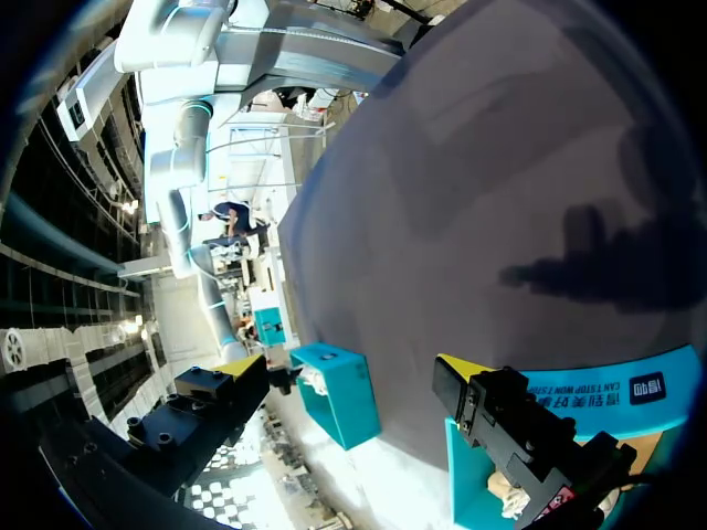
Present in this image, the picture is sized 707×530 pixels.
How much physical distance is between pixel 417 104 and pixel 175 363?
773.3 centimetres

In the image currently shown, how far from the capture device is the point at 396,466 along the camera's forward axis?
1967 mm

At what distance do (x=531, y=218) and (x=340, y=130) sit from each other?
1.825ft

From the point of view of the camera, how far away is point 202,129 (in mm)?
490

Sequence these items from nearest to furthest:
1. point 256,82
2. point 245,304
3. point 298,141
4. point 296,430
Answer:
point 256,82, point 298,141, point 245,304, point 296,430

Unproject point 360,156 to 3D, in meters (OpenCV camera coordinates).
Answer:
(0.022, -0.285, 0.535)

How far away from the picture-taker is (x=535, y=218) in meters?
0.234

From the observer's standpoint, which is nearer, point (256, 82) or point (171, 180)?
point (171, 180)

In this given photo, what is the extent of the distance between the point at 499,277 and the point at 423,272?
6.14 inches

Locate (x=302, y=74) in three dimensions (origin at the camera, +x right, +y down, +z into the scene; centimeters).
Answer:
(-18.0, -70.9, 61.0)

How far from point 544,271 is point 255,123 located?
3846mm

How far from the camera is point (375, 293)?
1.868 feet

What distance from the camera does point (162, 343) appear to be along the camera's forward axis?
16.122ft

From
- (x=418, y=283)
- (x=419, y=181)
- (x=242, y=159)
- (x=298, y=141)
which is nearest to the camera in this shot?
(x=419, y=181)

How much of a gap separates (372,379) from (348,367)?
0.278 ft

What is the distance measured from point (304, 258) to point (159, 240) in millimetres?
6470

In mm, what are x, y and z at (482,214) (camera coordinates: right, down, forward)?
(195, -83, 305)

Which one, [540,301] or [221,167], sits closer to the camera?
[540,301]

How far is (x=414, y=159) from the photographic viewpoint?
0.396 m

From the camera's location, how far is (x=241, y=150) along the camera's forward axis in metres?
3.053

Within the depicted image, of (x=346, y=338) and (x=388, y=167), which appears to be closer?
(x=388, y=167)

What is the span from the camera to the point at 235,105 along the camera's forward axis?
22.45 inches

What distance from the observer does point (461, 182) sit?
0.326 m
